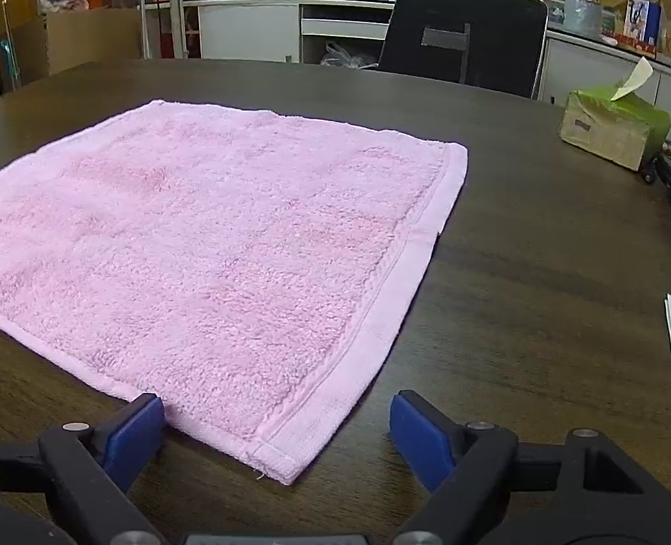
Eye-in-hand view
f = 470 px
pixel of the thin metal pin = No thin metal pin in this image.
foreground pick, the spot at (39, 127) vs the spot at (297, 213) = The spot at (297, 213).
measured depth of the spot at (383, 365) = 18.0 centimetres.
